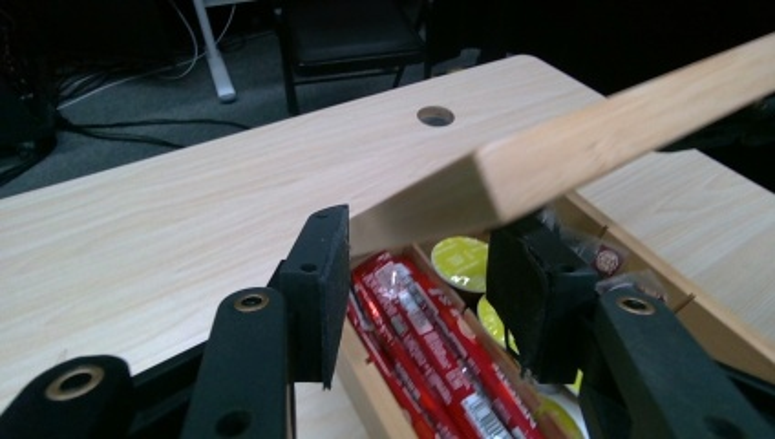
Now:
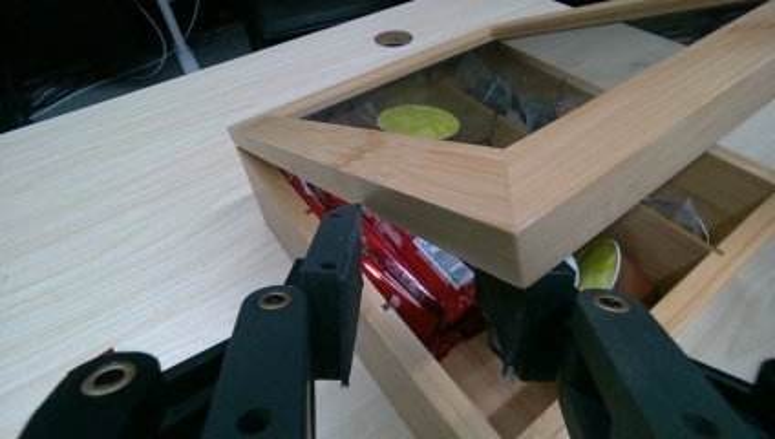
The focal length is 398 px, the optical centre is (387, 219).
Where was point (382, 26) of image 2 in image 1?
[424, 100]
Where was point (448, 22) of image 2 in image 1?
[489, 103]
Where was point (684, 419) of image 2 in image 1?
on the gripper
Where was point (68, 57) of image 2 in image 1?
[102, 52]
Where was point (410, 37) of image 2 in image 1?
[452, 116]
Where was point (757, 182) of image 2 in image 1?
out of view
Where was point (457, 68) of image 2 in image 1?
hidden
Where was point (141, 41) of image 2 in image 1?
[174, 41]
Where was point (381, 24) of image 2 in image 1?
[422, 98]
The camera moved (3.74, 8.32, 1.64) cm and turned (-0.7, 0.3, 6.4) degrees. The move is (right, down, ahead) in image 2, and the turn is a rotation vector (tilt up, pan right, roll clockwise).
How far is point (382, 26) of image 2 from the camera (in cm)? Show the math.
Same point in image 1: (424, 100)
Lens distortion: small
Corrected for the turn = (424, 100) rotated by (0.7, -0.3, -6.4) degrees = (408, 91)
Parallax in y = 91 - 26 = 65 px
Pixels from centre = 91 - 219 = -128 px
Depth = (focal length * move down - pixels from centre * move ahead) / parallax = (398 * 8.32 - (-128) * 1.64) / 65 = (3311.36 - (-209.92)) / 65 = 3521.28 / 65 = 54.2 cm
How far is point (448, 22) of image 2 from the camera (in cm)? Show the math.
Same point in image 1: (489, 103)
Lens distortion: small
Corrected for the turn = (489, 103) rotated by (0.7, -0.3, -6.4) degrees = (473, 87)
Parallax in y = 87 - 22 = 65 px
Pixels from centre = 87 - 219 = -132 px
Depth = (focal length * move down - pixels from centre * move ahead) / parallax = (398 * 8.32 - (-132) * 1.64) / 65 = (3311.36 - (-216.48)) / 65 = 3527.84 / 65 = 54.3 cm
